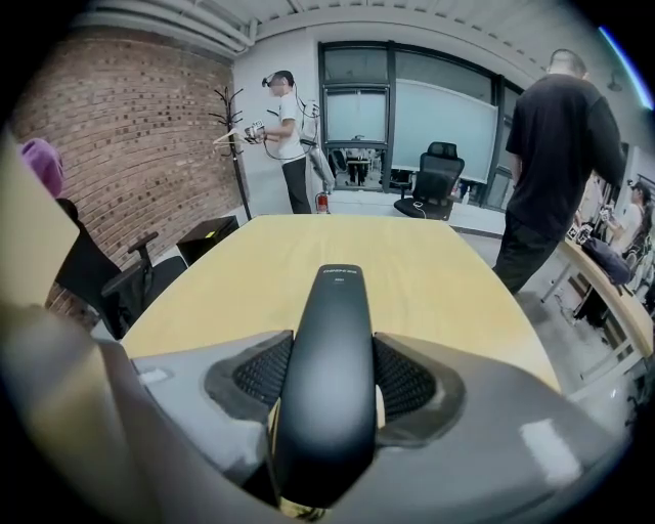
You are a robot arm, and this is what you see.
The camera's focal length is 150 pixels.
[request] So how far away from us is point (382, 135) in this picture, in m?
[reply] 1.548 m
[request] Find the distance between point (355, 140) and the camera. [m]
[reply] 1.633 m
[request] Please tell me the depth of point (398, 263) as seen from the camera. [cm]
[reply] 22.2 cm
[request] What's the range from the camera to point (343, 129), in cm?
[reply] 157.9 cm
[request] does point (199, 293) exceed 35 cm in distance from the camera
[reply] no
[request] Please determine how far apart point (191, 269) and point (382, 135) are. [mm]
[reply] 2186 mm
